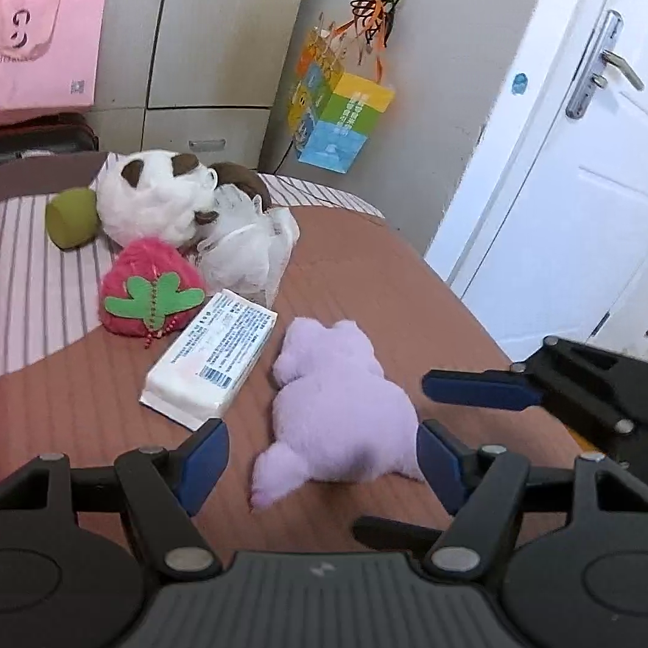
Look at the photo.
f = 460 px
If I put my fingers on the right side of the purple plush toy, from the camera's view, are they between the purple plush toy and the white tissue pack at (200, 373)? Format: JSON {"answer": "no"}
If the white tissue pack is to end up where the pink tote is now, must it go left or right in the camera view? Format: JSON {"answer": "left"}
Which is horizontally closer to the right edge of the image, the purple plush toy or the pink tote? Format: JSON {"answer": "the purple plush toy"}
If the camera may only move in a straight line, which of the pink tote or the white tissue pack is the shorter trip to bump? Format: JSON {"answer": "the white tissue pack"}
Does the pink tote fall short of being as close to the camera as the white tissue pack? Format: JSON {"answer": "yes"}
